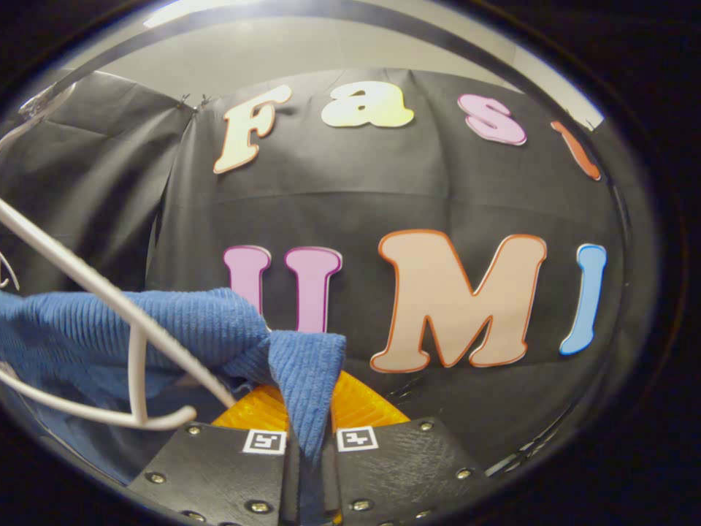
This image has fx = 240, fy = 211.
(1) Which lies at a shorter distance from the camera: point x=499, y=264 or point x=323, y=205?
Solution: point x=499, y=264
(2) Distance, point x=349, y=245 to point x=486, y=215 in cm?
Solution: approx. 28.9 centimeters
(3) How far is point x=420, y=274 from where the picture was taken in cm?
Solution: approx. 39.0 centimeters
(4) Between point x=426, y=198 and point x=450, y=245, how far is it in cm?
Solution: approx. 11.7 centimeters
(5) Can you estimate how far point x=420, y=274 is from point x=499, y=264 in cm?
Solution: approx. 16.3 centimeters
